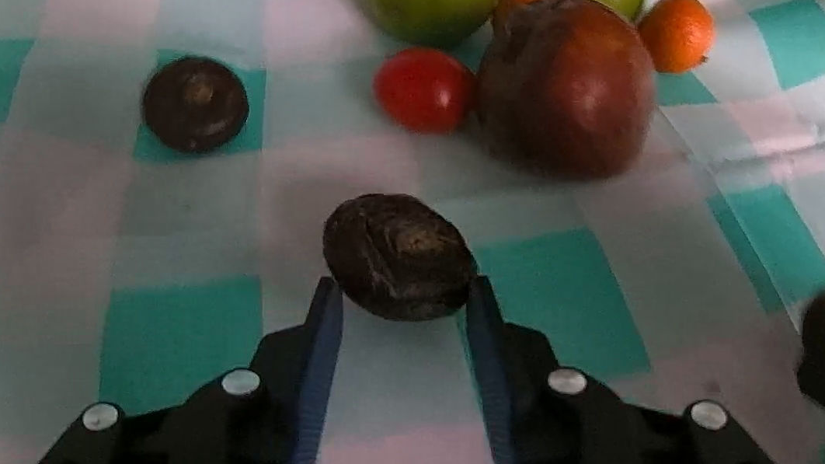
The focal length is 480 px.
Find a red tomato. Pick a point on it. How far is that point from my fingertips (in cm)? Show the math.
Where the fingertips would meet: pixel (404, 300), depth ≈ 13.1 cm
Red tomato: pixel (422, 89), depth ≈ 17.5 cm
Forward = object depth - fingertip depth = 17.5 - 13.1 = 4.4 cm
Right of the fingertips ≈ 0.7 cm
Down from the fingertips ≈ -6.6 cm
Straight-line distance = sqrt(forward^2 + right^2 + down^2) = sqrt(4.4^2 + 0.7^2 + (-6.6)^2) = 8.0 cm
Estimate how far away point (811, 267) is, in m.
0.146
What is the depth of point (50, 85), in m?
0.140
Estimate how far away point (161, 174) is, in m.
0.173
